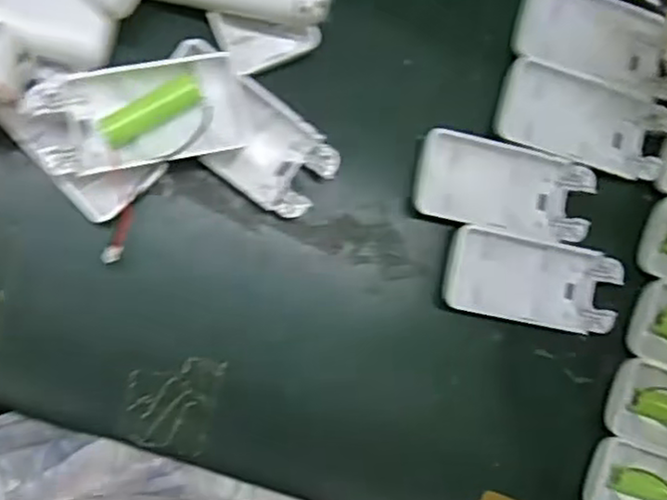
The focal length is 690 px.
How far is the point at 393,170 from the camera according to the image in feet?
1.257

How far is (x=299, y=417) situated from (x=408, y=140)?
159 millimetres

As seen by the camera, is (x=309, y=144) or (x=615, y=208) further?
(x=615, y=208)

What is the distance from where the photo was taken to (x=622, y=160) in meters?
0.395

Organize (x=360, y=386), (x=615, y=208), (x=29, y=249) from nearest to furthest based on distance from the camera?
(x=29, y=249)
(x=360, y=386)
(x=615, y=208)

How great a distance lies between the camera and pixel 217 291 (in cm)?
34.8

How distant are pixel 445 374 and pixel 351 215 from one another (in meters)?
0.101

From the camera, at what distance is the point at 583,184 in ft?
1.247

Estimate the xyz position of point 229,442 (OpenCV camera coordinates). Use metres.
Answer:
(-0.054, 0.100, 0.345)

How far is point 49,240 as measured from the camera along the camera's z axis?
1.087ft

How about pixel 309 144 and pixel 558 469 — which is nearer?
pixel 309 144

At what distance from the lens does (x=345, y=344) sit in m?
0.364

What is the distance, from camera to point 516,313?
1.250 ft

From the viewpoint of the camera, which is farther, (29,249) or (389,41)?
(389,41)

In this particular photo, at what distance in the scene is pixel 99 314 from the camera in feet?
1.105

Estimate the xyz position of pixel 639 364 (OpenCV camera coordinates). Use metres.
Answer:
(0.165, 0.063, 0.384)

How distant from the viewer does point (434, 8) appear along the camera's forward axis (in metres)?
0.381

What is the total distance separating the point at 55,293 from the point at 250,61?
151 mm

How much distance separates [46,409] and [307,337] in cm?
13.7

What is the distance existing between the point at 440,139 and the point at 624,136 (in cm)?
10.7

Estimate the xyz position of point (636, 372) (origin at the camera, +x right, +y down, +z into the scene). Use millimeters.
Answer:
(165, 68, 385)

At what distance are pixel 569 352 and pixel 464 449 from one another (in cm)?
8.0

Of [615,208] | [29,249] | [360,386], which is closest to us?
[29,249]
